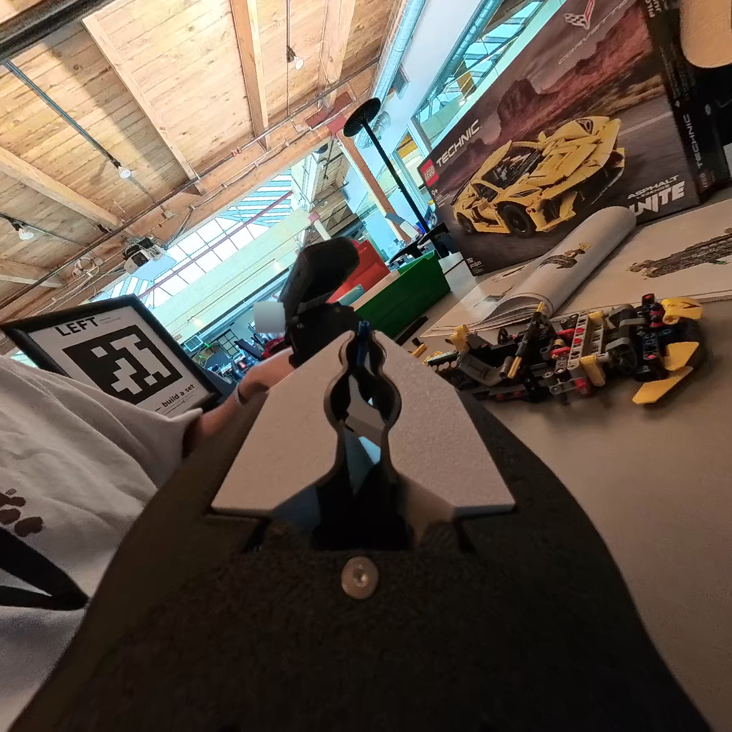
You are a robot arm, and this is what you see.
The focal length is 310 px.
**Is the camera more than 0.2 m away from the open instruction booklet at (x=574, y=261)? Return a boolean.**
True

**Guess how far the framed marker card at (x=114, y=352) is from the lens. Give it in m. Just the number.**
0.623

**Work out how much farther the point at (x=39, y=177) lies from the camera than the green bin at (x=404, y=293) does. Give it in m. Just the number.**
2.218

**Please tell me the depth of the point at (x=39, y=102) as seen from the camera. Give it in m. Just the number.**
2.554

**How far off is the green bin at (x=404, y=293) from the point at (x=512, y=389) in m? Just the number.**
0.468

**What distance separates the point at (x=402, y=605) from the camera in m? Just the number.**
0.046

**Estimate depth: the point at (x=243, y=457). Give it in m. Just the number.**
0.075

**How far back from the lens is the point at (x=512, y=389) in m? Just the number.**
0.261

